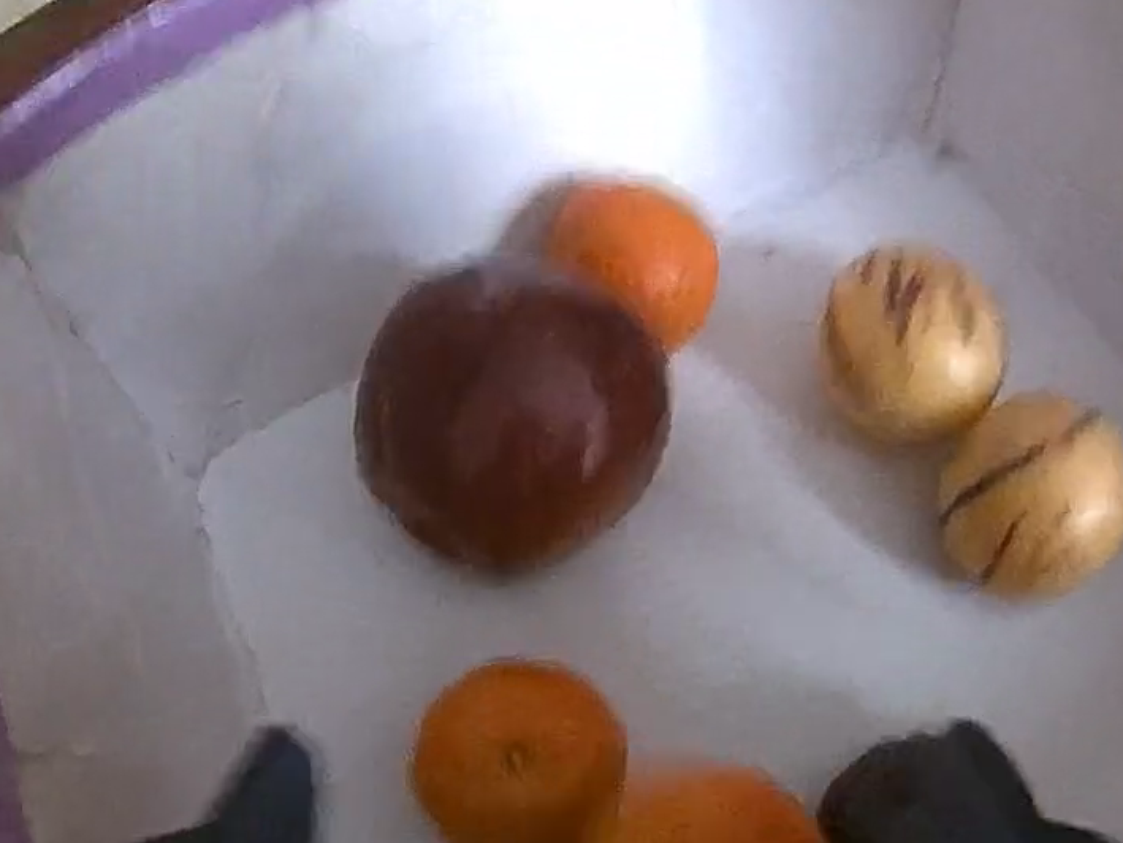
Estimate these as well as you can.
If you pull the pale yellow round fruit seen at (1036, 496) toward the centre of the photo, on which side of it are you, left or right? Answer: left
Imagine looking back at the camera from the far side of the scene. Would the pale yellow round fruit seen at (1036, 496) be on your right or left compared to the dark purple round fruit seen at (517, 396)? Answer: left
